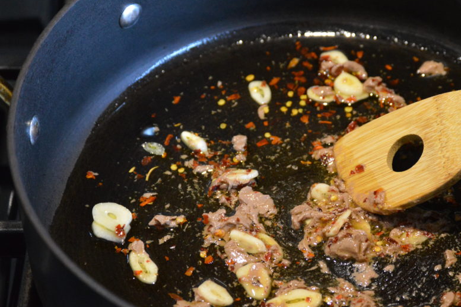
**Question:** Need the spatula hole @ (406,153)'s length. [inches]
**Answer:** 0.8 inches

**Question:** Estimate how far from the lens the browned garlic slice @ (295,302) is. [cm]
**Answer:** 41.7 centimetres

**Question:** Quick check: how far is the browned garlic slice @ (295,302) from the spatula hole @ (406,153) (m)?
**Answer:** 0.101 metres

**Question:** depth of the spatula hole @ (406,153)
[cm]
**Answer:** 47.6 centimetres

